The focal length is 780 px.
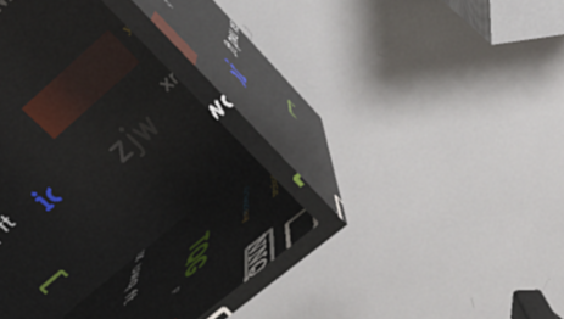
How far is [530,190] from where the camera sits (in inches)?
9.28

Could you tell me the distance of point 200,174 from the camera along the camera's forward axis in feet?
0.742

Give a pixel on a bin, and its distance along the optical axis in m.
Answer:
(28, 143), 0.220 m

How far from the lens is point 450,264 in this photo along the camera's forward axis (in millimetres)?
245

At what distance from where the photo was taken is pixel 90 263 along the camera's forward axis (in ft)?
0.776

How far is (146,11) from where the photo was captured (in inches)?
5.78

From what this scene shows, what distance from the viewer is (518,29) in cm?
16.2
